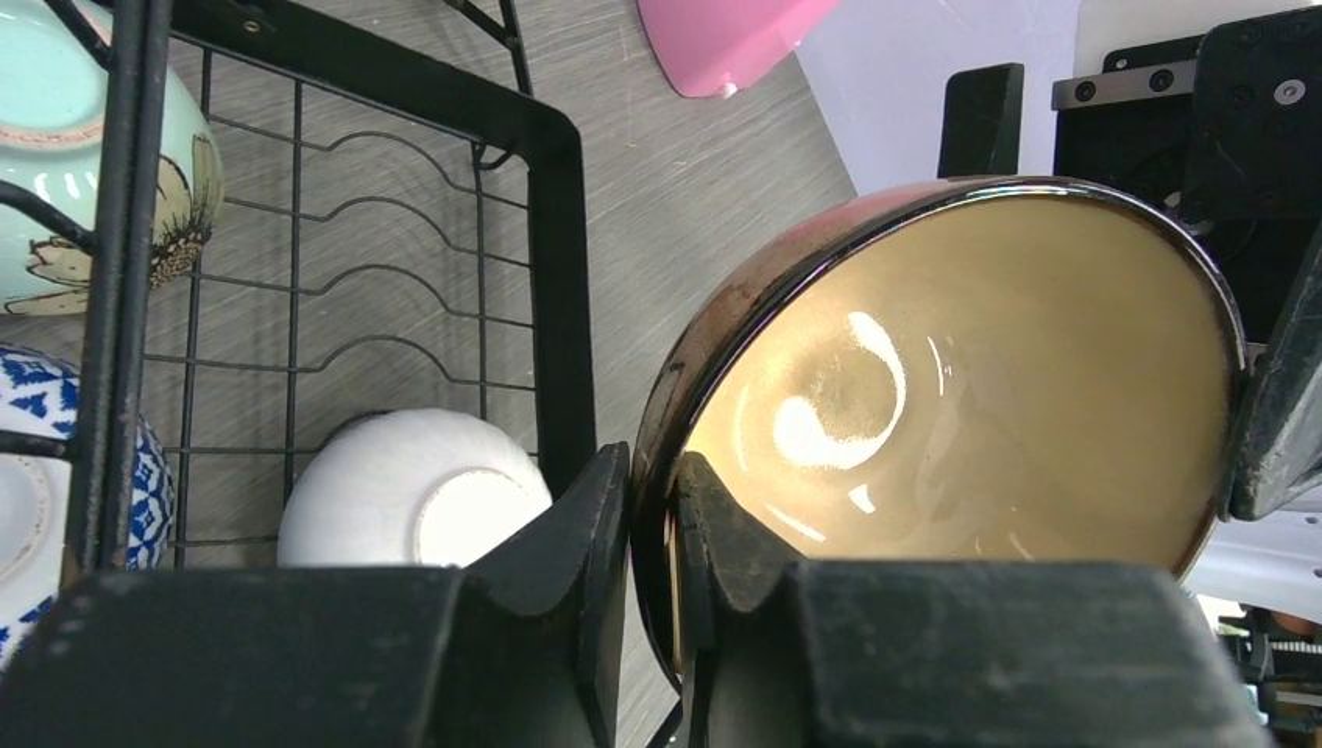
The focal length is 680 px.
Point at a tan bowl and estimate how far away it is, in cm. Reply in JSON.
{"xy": [948, 382], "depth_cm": 17.3}
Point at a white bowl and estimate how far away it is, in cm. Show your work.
Position in the image: (420, 486)
Endpoints: (295, 487), (546, 487)
Apparent size = 546 − 295 = 251 px
True size ≈ 10.1 cm
Distance from the camera = focal length × true size / apparent size = 680 × 10.1 / 251 = 27.4 cm
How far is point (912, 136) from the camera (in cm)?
66.2
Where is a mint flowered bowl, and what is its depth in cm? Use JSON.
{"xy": [52, 92], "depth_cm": 19.9}
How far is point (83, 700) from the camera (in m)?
0.030
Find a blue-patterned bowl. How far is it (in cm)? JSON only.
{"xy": [39, 381], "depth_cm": 20.2}
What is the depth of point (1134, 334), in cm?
14.7
